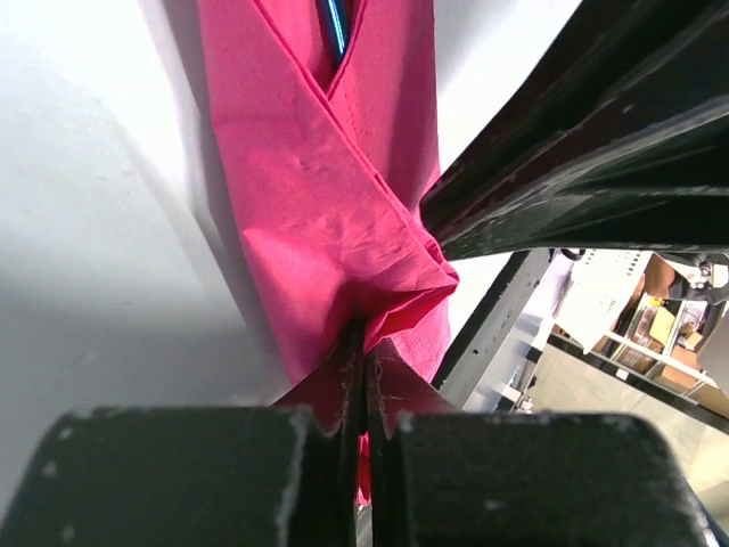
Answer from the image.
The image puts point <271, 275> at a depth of 9.8 cm.
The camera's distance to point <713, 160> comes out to 9.5 cm.
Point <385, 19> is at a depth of 9.4 cm.
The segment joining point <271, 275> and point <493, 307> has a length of 28.8 cm.
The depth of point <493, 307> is 35.8 cm.
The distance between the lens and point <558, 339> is 433.0 cm.
